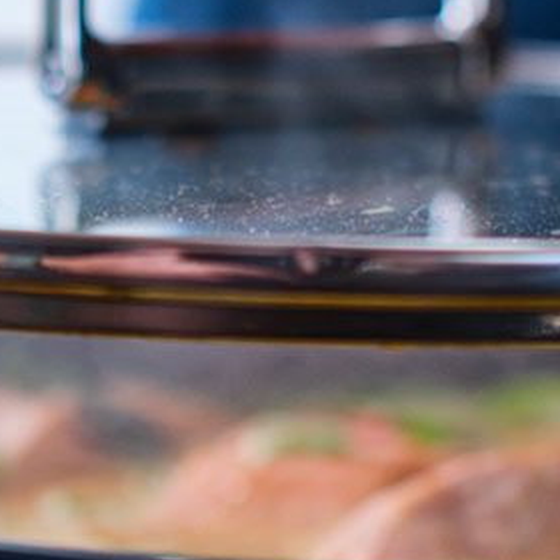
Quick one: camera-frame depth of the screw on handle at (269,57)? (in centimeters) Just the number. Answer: 62.8
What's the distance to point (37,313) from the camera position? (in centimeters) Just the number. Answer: 47.3
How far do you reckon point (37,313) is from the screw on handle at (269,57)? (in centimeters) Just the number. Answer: 17.9
